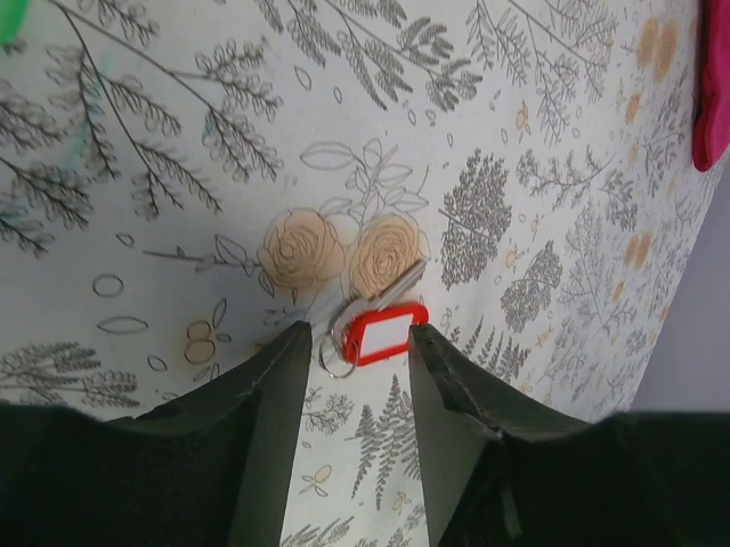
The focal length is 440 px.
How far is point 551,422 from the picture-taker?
0.070 m

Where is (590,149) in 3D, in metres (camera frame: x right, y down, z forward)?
(0.136, -0.079, 0.269)

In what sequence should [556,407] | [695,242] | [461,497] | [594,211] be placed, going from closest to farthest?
[461,497], [594,211], [556,407], [695,242]

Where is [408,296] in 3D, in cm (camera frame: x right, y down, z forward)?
(1.7, 0.7, 18.6)

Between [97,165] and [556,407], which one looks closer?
[97,165]

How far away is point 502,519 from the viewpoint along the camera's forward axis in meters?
0.062

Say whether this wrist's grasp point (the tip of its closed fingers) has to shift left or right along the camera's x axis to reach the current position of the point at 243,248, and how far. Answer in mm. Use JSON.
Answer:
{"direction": "left", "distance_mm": 31}

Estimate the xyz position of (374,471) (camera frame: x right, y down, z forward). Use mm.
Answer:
(3, 91, 209)

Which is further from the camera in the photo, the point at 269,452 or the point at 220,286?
the point at 220,286

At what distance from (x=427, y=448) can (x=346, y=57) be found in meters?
0.114

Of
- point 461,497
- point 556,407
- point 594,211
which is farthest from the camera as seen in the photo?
point 556,407

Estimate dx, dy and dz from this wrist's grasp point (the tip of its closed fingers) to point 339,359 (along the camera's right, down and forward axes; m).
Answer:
(-0.007, 0.012, 0.019)

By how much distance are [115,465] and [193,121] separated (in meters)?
0.086

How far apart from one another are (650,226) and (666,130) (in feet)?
0.303

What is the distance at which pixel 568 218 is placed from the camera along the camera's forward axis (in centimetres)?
27.6

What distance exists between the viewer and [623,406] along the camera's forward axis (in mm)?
589

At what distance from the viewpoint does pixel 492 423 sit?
6.9 cm

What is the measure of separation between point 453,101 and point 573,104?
106 mm

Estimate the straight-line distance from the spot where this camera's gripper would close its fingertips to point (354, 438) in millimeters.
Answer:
64

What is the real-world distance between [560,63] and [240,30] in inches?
6.76

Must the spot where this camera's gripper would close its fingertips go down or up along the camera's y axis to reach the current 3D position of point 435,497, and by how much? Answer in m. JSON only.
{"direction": "down", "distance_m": 0.036}

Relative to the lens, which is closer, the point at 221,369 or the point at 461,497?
the point at 461,497

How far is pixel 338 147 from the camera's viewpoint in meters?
0.138

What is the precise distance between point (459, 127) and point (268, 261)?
0.096 m

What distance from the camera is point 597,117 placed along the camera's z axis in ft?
0.858

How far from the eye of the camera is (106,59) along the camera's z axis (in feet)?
0.298

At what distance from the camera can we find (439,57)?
0.515ft
